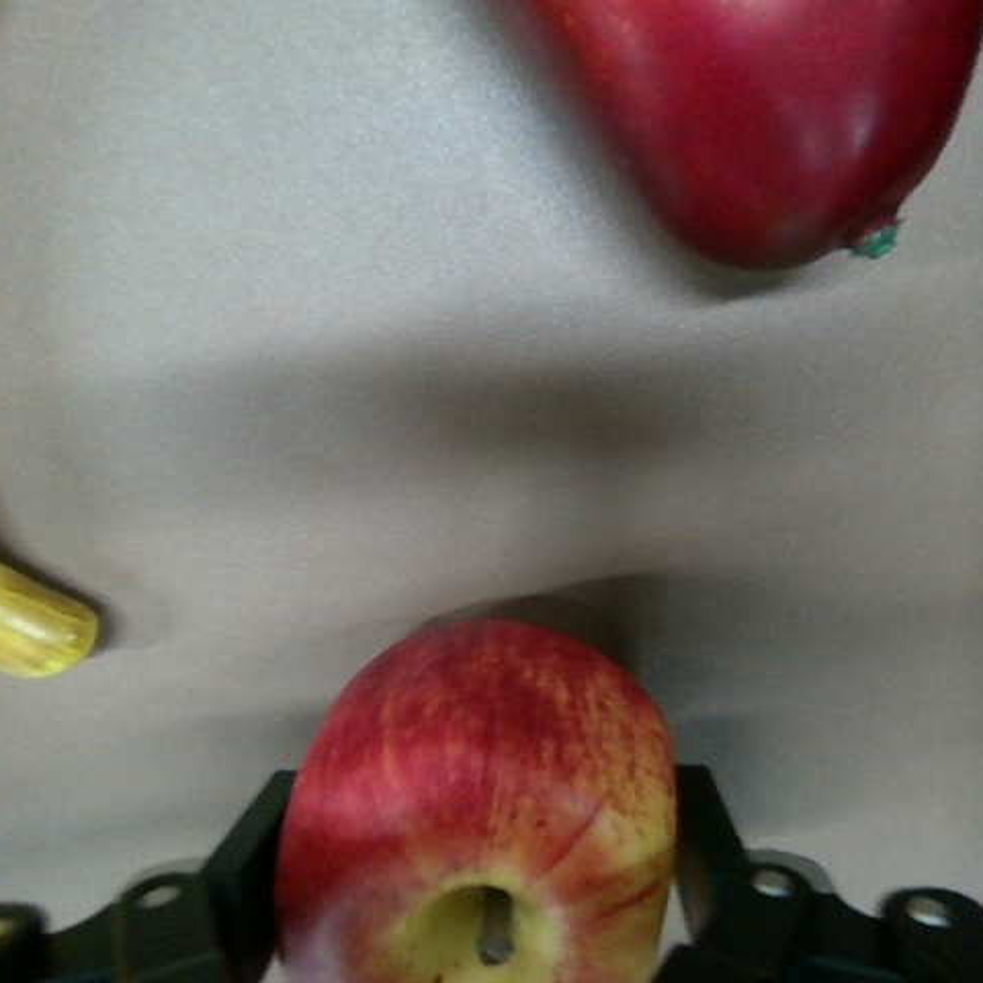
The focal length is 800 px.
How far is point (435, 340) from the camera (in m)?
0.152
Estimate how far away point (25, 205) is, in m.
0.143
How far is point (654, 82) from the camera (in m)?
0.098
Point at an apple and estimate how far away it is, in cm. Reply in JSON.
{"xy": [480, 828], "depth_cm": 11.5}
